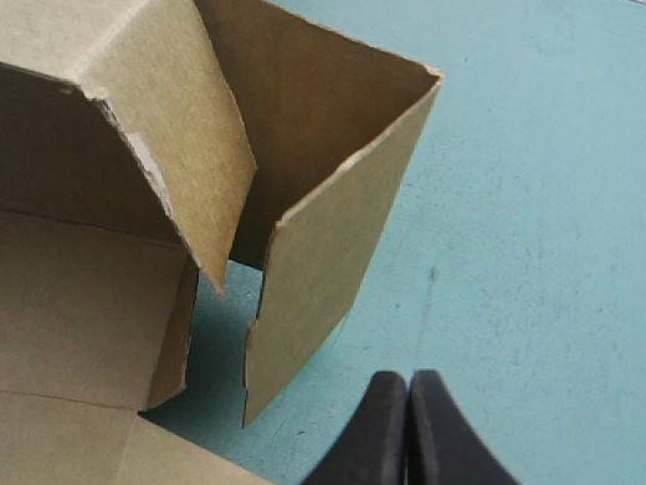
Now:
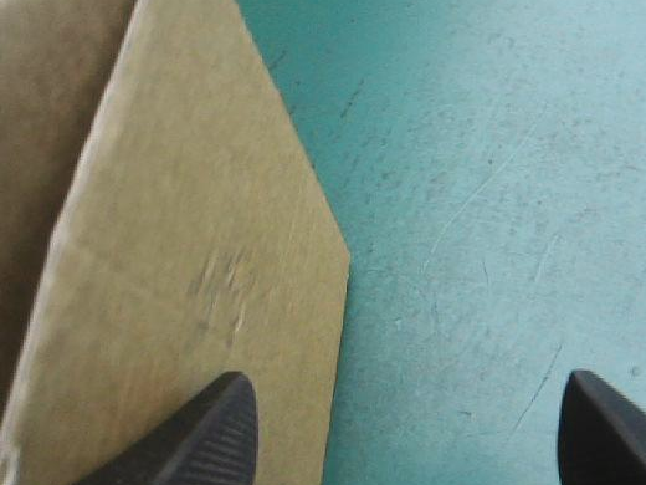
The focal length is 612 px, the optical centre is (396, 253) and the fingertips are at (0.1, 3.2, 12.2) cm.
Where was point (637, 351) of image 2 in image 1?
[398, 293]
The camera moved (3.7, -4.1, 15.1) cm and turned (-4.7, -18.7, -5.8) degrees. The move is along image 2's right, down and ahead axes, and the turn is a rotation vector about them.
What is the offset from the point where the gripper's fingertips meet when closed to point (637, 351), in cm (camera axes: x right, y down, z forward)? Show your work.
In image 1: (398, 293)
Lens distortion: small
Without the rotation = (398, 293) rotated by (4.7, 18.7, 5.8) degrees = (603, 254)
Parallax in y = 254 - 351 = -97 px
Pixels from centre = 254 - 253 = 1 px
Depth = (focal length * move down - pixels from centre * move ahead) / parallax = (612 * (-4.1) - 1 * 15.1) / (-97) = (-2509.2 - 15.1) / (-97) = -2524.3 / (-97) = 26.0 cm
Right of the camera = (x - centre x) * depth / focal length = (637 - 396) * 26.0 / 612 = 10.2 cm
Down from the camera = (y - centre y) * depth / focal length = (351 - 253) * 26.0 / 612 = 4.2 cm
From the fingertips = (right, down, depth) - fingertips = (10.2, 4.2, 26.0) - (0.1, 3.2, 12.2) = (10.1, 1.0, 13.8) cm
Would the fingertips close on that exact spot? no
